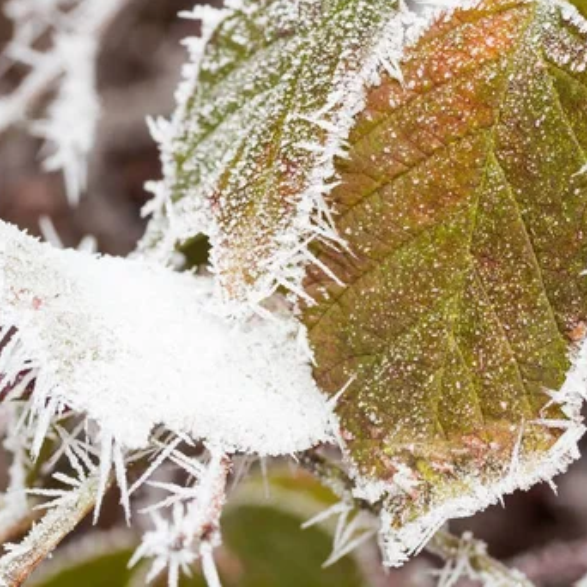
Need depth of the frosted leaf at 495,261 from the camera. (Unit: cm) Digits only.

16.2

